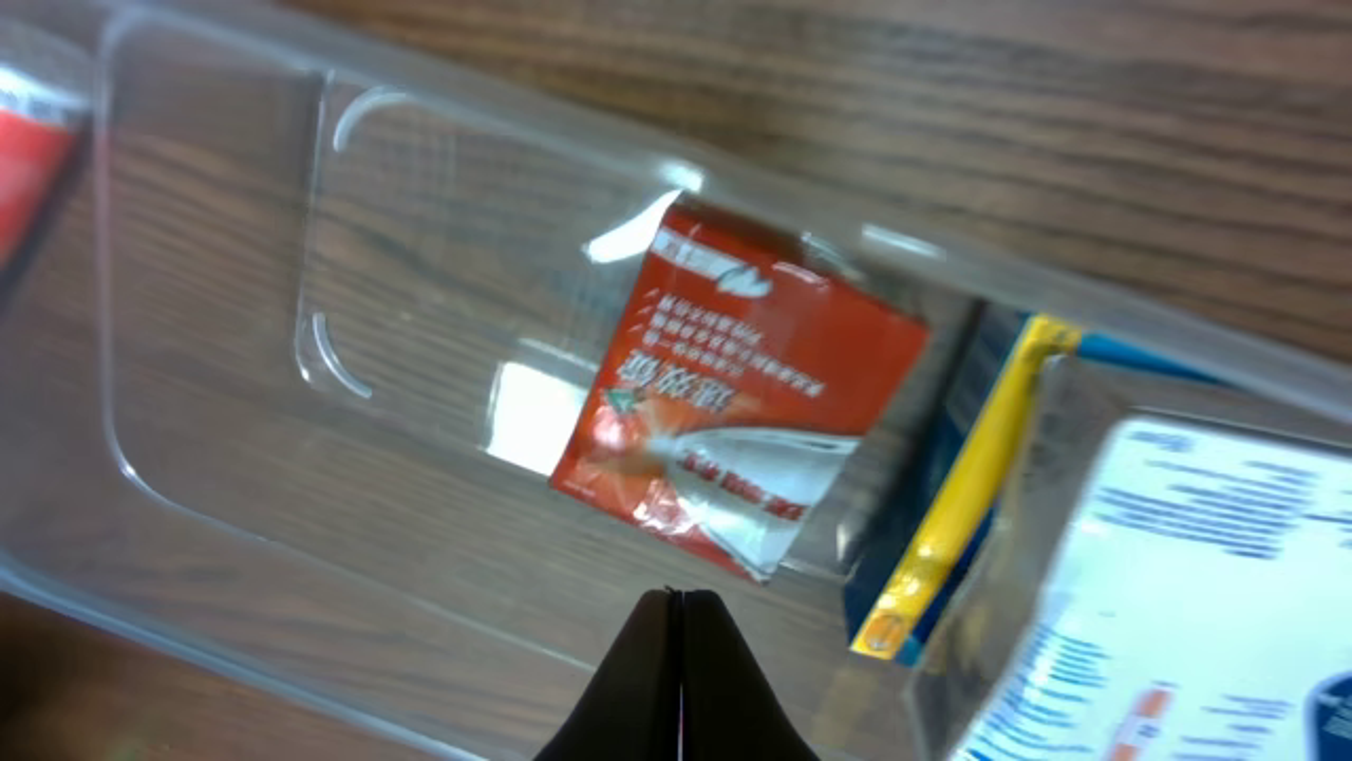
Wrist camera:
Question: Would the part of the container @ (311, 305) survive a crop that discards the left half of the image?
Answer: no

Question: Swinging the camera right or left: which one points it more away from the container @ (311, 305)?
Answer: right

